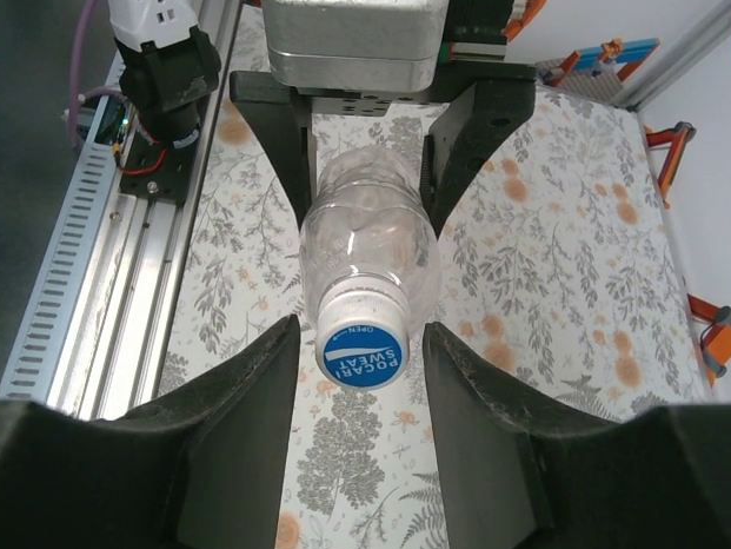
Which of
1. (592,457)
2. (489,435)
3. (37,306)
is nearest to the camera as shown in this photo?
(592,457)

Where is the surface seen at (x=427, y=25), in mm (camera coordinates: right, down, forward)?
(14, -55, 101)

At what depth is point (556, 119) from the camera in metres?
0.772

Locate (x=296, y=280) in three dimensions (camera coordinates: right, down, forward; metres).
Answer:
(-0.080, 0.007, 0.534)

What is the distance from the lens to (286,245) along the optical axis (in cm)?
54.7

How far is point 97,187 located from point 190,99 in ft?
0.496

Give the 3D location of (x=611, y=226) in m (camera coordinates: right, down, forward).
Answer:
(0.381, -0.074, 0.712)

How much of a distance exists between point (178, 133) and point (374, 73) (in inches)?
18.99

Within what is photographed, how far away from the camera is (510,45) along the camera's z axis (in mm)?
801

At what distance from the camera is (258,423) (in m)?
0.094

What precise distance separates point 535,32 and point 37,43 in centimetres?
73.1

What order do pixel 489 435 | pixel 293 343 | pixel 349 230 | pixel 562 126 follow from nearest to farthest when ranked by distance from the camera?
pixel 489 435, pixel 293 343, pixel 349 230, pixel 562 126

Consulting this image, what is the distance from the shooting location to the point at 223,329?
0.490 metres

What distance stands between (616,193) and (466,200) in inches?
11.14

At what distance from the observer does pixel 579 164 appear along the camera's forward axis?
746mm

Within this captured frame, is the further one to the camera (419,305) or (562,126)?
(562,126)

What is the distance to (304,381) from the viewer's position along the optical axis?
1.619ft

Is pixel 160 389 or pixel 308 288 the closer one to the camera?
pixel 308 288

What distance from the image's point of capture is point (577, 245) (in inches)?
26.68

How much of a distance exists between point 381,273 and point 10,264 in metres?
0.462

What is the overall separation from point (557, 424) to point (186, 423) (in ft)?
0.179

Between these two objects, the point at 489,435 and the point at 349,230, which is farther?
the point at 349,230

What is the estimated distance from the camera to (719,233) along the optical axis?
0.697 metres
